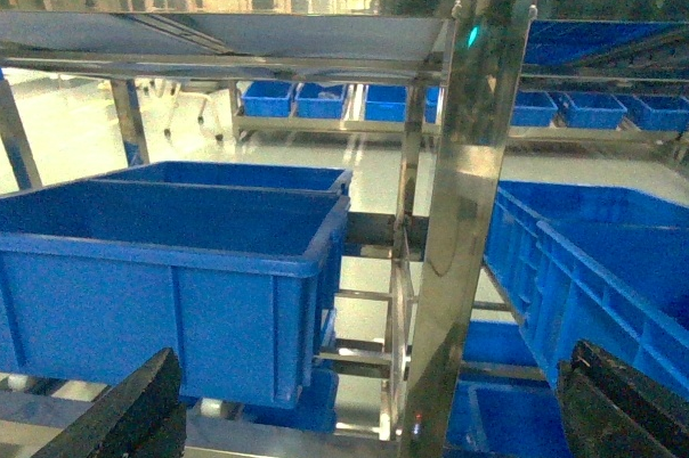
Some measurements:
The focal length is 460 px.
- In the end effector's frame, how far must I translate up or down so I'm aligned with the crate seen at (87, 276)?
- 17.4 cm down
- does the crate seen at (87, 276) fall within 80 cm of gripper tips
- yes
